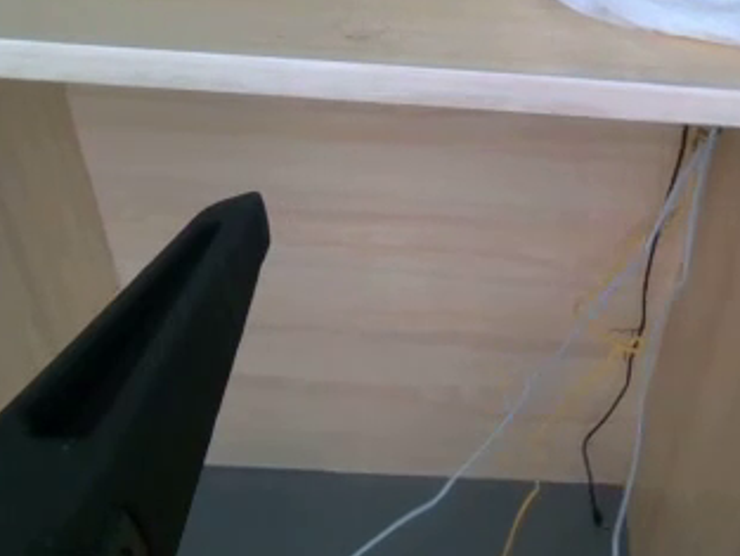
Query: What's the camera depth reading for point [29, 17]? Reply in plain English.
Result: Approximately 396 millimeters.
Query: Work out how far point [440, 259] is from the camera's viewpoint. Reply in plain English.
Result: Approximately 977 millimeters.
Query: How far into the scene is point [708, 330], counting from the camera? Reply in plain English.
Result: Looks like 784 millimeters.
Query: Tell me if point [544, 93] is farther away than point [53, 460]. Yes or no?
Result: yes
